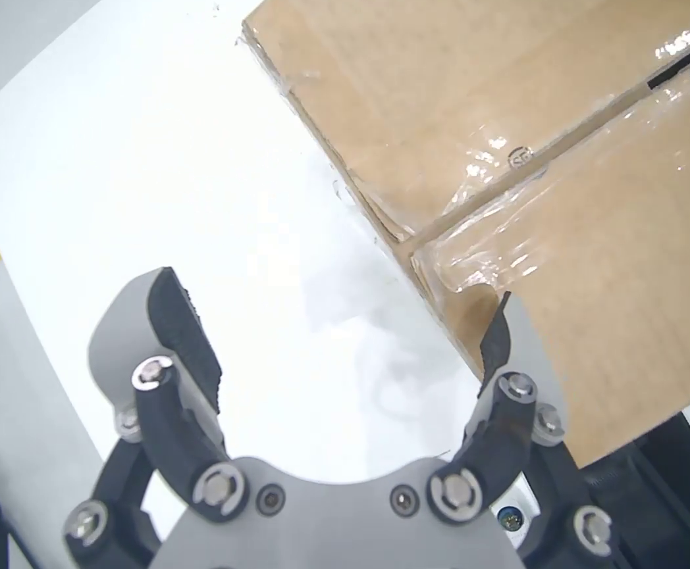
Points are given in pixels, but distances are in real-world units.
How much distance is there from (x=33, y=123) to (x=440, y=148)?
456 millimetres

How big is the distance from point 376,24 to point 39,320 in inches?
18.33

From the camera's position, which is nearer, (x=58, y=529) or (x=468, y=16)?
(x=468, y=16)

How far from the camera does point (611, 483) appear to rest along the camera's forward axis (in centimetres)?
59.8

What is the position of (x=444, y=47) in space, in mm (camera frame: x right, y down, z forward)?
(39, -93, 119)

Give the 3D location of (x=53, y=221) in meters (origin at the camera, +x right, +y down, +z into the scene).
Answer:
(-0.330, -0.071, 0.333)

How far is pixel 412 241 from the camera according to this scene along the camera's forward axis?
0.133 m

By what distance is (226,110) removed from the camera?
295 millimetres

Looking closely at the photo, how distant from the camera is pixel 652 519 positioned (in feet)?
1.777

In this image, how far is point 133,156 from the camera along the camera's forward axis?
0.312m

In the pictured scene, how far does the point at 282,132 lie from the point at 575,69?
0.239m

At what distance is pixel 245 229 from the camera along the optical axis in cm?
30.7

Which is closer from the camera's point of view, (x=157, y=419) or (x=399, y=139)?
(x=157, y=419)

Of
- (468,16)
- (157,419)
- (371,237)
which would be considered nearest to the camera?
(157,419)

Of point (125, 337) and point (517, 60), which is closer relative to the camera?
point (125, 337)

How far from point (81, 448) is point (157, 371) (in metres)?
1.511

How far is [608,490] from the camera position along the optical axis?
23.43 inches

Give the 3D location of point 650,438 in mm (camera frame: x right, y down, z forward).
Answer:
(629, 318, 612)

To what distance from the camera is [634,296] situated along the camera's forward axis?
0.398 feet

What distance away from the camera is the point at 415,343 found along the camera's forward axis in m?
0.299

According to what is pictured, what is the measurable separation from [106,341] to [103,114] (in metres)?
0.355

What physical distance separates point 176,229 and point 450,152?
28.8 cm

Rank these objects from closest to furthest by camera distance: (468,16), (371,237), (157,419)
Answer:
(157,419) < (468,16) < (371,237)
